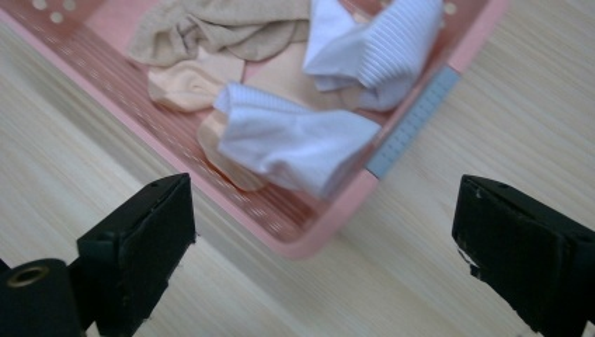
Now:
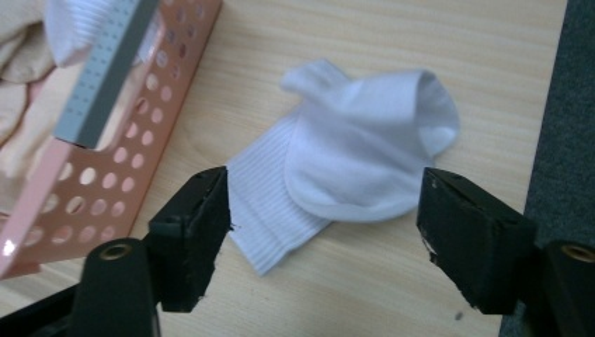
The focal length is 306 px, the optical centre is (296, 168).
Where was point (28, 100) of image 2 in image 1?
[243, 75]
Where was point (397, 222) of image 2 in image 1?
hidden
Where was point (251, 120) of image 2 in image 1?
[426, 171]
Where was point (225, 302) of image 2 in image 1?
[366, 303]
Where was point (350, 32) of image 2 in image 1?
[522, 135]
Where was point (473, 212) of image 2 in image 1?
on the gripper
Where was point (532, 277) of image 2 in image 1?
on the gripper
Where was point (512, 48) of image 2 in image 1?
out of view
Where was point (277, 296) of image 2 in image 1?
[406, 313]
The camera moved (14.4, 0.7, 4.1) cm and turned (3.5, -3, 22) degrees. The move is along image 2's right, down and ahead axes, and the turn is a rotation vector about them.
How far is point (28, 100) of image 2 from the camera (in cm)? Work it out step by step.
Same point in image 1: (243, 75)
Lens distortion: small
With the camera's turn undone = (243, 75) rotated by (-3.5, 3, -22) degrees = (233, 118)
Shift in x = 233 − 28 = 205 px
Pixels from centre = 233 − 296 = -63 px
Depth = (focal length × move right − pixels from centre × move ahead) / shift = (306 × 14.4 − (-63) × 4.1) / 205 = (4406.4 − (-258.3)) / 205 = 4664.7 / 205 = 22.8 cm
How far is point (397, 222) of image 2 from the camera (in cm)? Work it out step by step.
Same point in image 1: hidden, so can't triangulate
Depth by eye ≈ 17.6 cm
